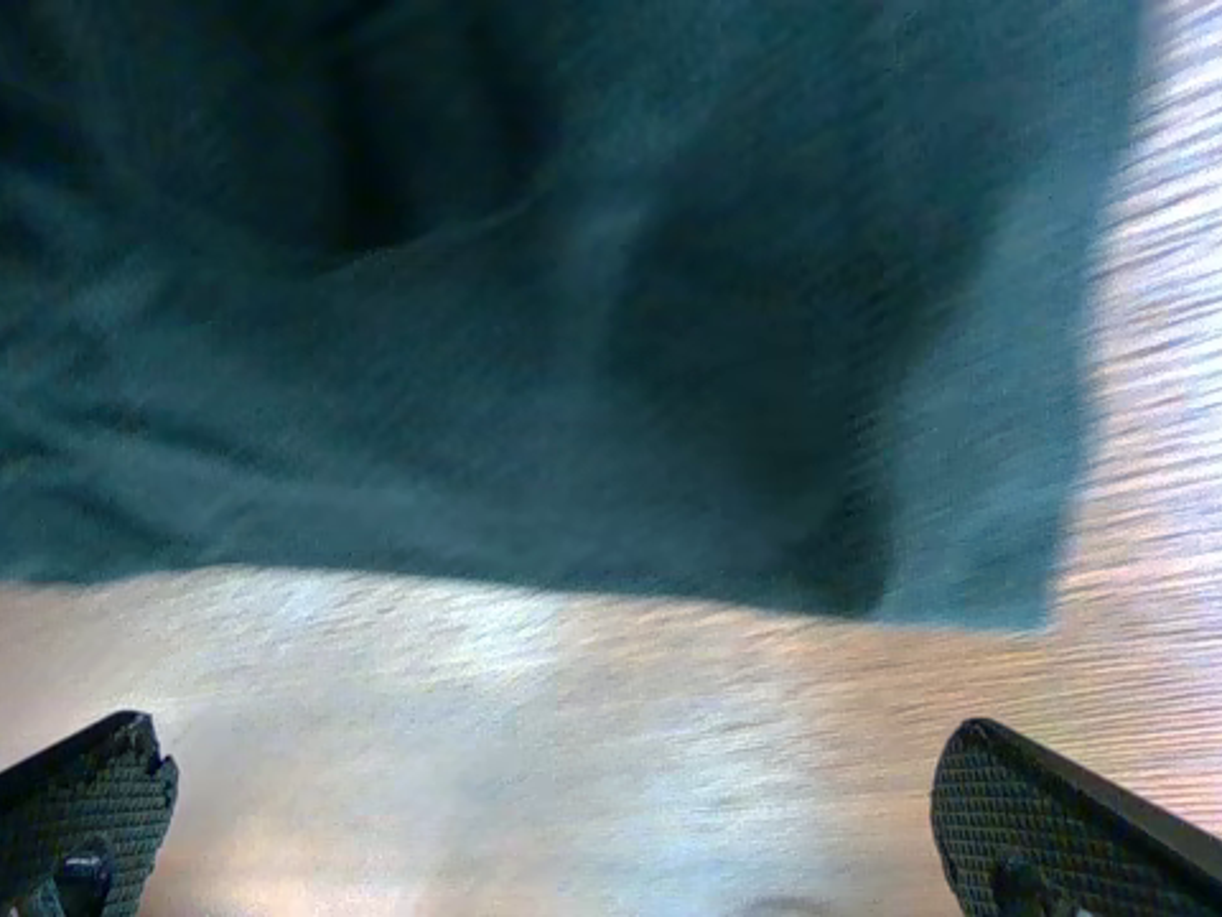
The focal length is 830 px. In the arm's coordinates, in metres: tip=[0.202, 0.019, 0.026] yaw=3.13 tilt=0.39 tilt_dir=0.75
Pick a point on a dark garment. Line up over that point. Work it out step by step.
Dark garment: pixel (543, 291)
Spot straight below the gripper: (628, 522)
Offset right in the image ≈ -0.013 m
Offset up in the image ≈ 0.037 m
Image right, in the arm's axes = (cos(yaw), sin(yaw)) = (cos(3.13), sin(3.13)) = (-1.000, 0.012)
Image up, in the arm's axes = (-sin(yaw), cos(yaw)) = (-0.012, -1.000)
Move = offset right × image right + offset up × image up = -0.013 × (-1.000, 0.012) + 0.037 × (-0.012, -1.000) = (0.013, -0.037) m
Goal = tip + move = (0.202, 0.019) + (0.013, -0.037) = (0.215, -0.018) m
Distance to move = √(0.013² + (-0.037)²) = 0.039 m
Lined up before the move (within 0.02 m)? 0.039 ≥ 0.02, so no
